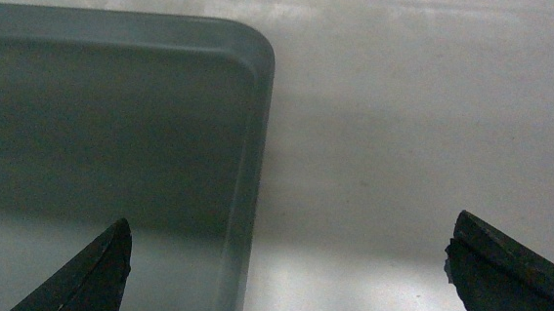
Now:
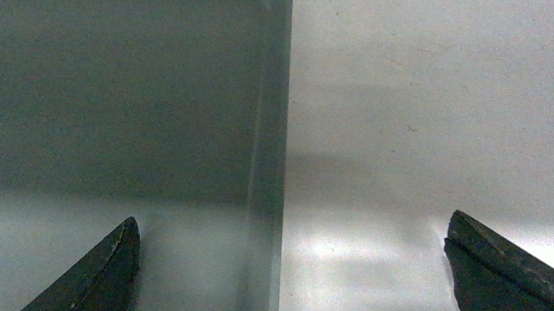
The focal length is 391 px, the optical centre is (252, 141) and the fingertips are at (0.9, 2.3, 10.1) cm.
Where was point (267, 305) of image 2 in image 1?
out of view
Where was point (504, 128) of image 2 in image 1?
[439, 187]
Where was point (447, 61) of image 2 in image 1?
[398, 130]
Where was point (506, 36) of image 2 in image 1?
[447, 112]
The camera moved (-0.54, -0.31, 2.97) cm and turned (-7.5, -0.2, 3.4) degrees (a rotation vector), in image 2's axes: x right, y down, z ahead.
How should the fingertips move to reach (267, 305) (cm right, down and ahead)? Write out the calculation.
In image 1: out of view, so can't triangulate
Estimated depth ≈ 9.1 cm
Right of the camera = (x - centre x) * depth / focal length = (267 - 252) * 9.1 / 391 = 0.3 cm
Down from the camera = (y - centre y) * depth / focal length = (305 - 141) * 9.1 / 391 = 3.8 cm
From the fingertips = (right, down, depth) - fingertips = (0.3, 3.8, 9.1) - (0.9, 2.3, 10.1) = (-0.6, 1.5, -1.0) cm
Between the fingers? yes
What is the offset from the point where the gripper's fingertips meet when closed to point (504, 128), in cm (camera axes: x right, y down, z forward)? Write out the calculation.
In image 1: (439, 187)
Lens distortion: small
With the camera's turn undone = (439, 187) rotated by (7.5, 0.2, -3.4) degrees = (441, 125)
Shift in x = 441 - 504 = -63 px
Pixels from centre = 441 - 252 = 189 px
Depth = (focal length * move right - pixels from centre * move ahead) / shift = (391 * (-0.54) - 189 * 2.97) / (-63) = (-211.14 - 561.33) / (-63) = -772.47 / (-63) = 12.3 cm
Right of the camera = (x - centre x) * depth / focal length = (504 - 252) * 12.3 / 391 = 7.9 cm
Down from the camera = (y - centre y) * depth / focal length = (128 - 141) * 12.3 / 391 = -0.4 cm
From the fingertips = (right, down, depth) - fingertips = (7.9, -0.4, 12.3) - (0.9, 2.3, 10.1) = (7.0, -2.7, 2.2) cm
Between the fingers? no
